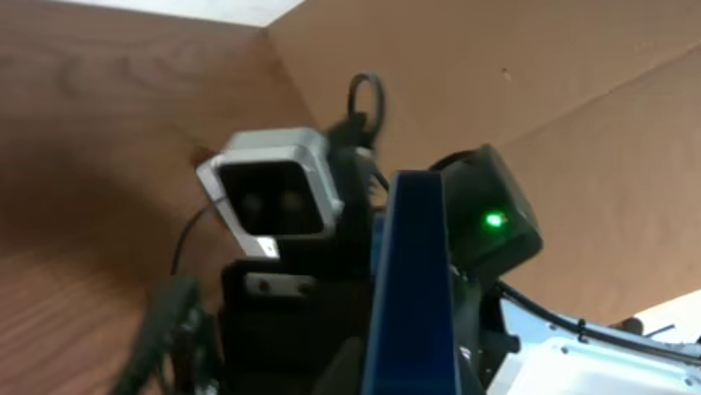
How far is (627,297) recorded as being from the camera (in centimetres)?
93.3

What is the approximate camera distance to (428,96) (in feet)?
3.143

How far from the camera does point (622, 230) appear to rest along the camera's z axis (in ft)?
2.989

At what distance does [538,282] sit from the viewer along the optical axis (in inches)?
38.78

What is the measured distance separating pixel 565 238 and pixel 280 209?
84.5cm

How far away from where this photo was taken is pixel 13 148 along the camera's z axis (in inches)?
17.51

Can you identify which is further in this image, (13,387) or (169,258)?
(169,258)

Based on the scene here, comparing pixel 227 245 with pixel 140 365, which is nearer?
pixel 140 365

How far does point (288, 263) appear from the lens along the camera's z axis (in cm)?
25.2

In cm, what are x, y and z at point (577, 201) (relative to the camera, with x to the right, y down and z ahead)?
(41.4, 0.8, 92.4)

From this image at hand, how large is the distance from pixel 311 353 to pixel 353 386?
180mm

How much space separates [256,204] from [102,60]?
1.476 ft

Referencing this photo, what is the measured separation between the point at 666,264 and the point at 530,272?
0.243 meters

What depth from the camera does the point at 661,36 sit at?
81.3cm

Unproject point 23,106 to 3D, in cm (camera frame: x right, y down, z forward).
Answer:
(-27.5, -7.8, 47.1)

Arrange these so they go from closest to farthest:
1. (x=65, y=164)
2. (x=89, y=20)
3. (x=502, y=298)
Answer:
(x=502, y=298) < (x=65, y=164) < (x=89, y=20)

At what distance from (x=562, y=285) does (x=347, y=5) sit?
2.172ft

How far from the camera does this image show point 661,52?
82.0cm

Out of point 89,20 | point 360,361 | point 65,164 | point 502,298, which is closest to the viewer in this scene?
point 360,361

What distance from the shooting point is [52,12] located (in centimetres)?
55.3

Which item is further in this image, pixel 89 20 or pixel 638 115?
pixel 638 115

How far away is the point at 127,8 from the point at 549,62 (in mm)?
655

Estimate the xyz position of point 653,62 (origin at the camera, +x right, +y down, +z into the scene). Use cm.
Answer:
(51.0, -22.8, 82.7)
